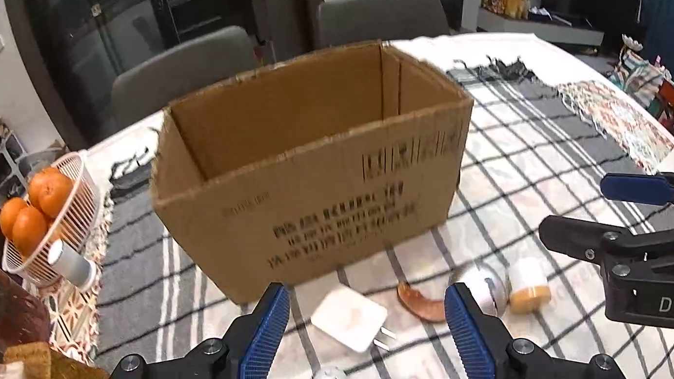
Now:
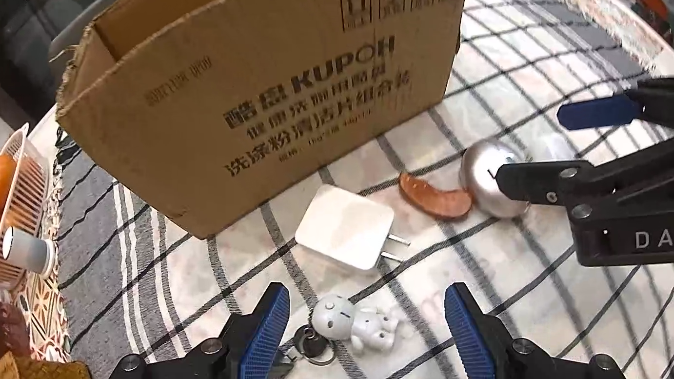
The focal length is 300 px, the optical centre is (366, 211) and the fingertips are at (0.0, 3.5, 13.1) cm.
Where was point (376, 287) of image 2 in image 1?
[366, 365]
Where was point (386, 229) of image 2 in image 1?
[380, 323]
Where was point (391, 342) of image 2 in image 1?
out of view
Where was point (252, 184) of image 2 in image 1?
[285, 274]
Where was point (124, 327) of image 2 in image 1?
[155, 355]
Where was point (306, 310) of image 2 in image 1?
[310, 373]
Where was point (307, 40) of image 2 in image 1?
[336, 186]
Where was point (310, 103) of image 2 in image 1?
[335, 226]
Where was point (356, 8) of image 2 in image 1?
[374, 164]
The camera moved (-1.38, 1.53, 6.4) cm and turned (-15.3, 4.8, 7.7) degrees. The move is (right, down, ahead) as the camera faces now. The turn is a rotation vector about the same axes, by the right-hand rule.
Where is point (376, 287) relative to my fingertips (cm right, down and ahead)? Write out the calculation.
Match in image 1: (366, 365)
Lens distortion: too large to triangulate
Estimated depth ≈ 19.4 cm
Right of the camera = (x − centre x) × depth / focal length = (376 − 366) × 19.4 / 300 = 0.6 cm
Down from the camera = (y − centre y) × depth / focal length = (287 − 211) × 19.4 / 300 = 4.9 cm
Offset = (right, down, depth) − fingertips = (0.6, 4.9, 19.4) − (0.0, 3.5, 13.1) = (0.6, 1.4, 6.3) cm
Between the fingers? no
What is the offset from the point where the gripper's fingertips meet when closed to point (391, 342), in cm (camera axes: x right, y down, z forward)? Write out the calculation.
Match in image 1: out of view, so can't triangulate
Estimated depth ≈ 16.2 cm
Right of the camera ≈ 1.5 cm
Down from the camera ≈ 7.6 cm
Offset = (right, down, depth) − fingertips = (1.5, 7.6, 16.2) − (0.0, 3.5, 13.1) = (1.5, 4.1, 3.1) cm
Between the fingers? no
